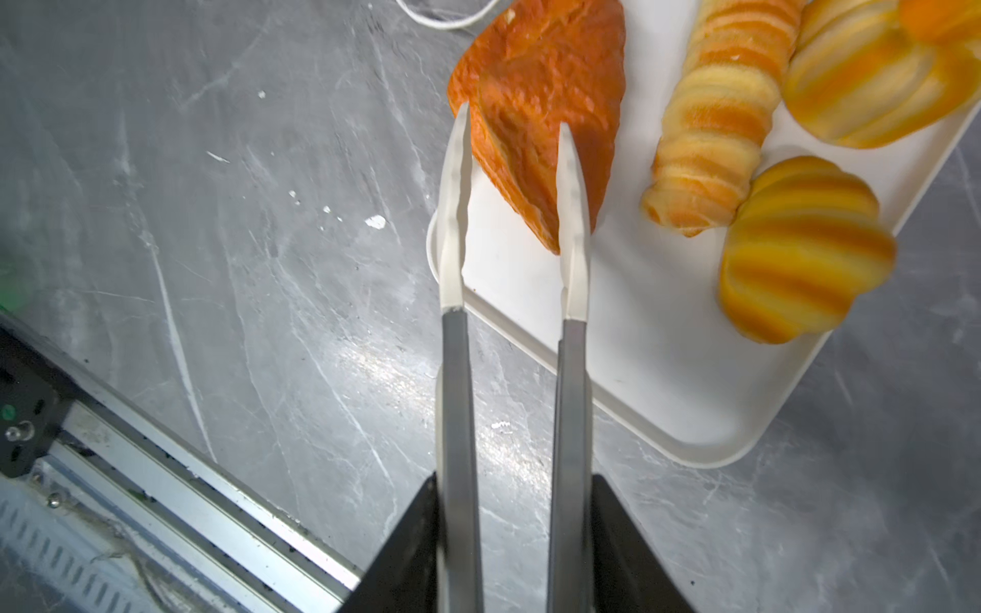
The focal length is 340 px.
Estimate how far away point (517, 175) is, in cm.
16.7
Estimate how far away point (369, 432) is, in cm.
22.6
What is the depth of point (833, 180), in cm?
16.3
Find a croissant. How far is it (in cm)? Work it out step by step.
Location: (717, 124)
Edge pixels: (673, 93), (771, 126)
Size in the image = √((771 - 673)² + (126 - 93)²) = 103 px
True size ≈ 5.2 cm
Depth = focal length · true size / size in the image = 340 · 5.2 / 103 = 17.2 cm
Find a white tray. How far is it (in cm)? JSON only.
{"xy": [693, 386], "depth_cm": 20.4}
